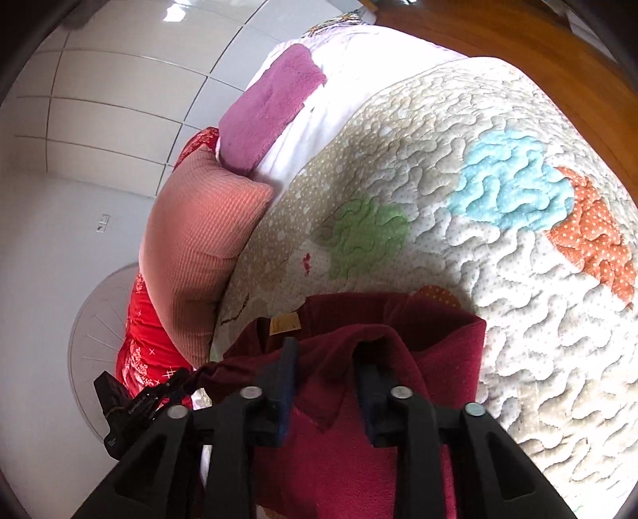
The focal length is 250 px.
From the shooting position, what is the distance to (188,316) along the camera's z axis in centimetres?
40.4

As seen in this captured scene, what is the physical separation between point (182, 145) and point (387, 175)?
192.2cm

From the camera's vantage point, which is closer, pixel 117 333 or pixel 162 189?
pixel 162 189

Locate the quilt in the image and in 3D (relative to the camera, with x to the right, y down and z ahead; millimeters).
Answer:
[479,240], at (105, -28, 138)

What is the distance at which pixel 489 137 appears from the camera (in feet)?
0.43

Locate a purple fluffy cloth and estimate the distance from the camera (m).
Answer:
(271, 104), 0.386 m

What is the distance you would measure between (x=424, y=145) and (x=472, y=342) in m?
0.16

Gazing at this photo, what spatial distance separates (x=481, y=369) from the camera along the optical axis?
0.12 m

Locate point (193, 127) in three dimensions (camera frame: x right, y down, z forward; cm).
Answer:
(-92.8, -112.4, 135.5)

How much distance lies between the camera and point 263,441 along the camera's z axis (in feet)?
0.22

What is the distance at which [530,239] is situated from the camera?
0.11 meters

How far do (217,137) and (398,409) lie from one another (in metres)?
1.10

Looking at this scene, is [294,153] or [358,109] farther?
[294,153]

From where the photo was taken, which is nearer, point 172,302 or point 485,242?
point 485,242

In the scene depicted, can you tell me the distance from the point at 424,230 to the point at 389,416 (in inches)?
5.50

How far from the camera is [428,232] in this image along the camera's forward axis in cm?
16.6

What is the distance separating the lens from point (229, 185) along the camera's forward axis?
0.34m

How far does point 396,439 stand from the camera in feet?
0.21

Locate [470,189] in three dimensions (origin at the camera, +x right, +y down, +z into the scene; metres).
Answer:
(0.107, -0.066, 0.143)
